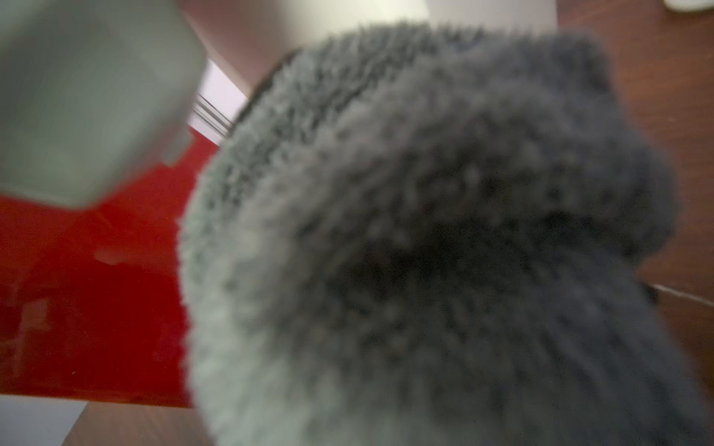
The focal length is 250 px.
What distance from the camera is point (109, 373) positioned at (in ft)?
0.464

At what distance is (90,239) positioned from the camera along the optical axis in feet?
0.485

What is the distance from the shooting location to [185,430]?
0.216 metres

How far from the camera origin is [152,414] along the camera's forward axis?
0.839ft

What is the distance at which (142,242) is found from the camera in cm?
16.7

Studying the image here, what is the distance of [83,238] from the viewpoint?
145 mm

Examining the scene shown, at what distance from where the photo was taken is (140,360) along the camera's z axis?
15.2cm

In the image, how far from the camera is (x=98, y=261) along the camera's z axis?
14.9cm

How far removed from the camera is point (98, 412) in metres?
0.330
